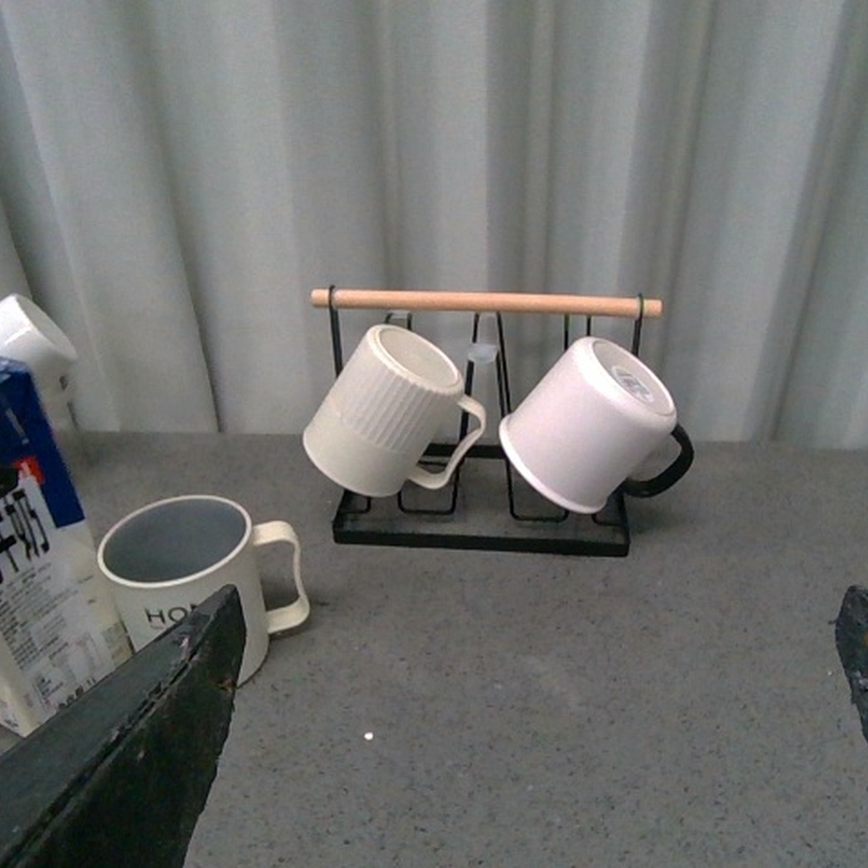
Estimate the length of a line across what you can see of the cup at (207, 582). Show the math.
Actual span ≈ 13.3 cm
Endpoints: (100, 548), (307, 614)
Span in pixels = √((307 - 100)² + (614 - 548)²) = 217 px
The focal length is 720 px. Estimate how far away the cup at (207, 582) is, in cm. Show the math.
Distance from the camera = focal length · actual span / span in pixels = 720 · 13.3 / 217 = 44.1 cm
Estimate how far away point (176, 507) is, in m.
0.44
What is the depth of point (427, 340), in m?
0.51
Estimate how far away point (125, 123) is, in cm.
55.1
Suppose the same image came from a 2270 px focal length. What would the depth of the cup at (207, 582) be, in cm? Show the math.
Distance from the camera = focal length · actual span / span in pixels = 2270 · 13.3 / 217 = 139.1 cm
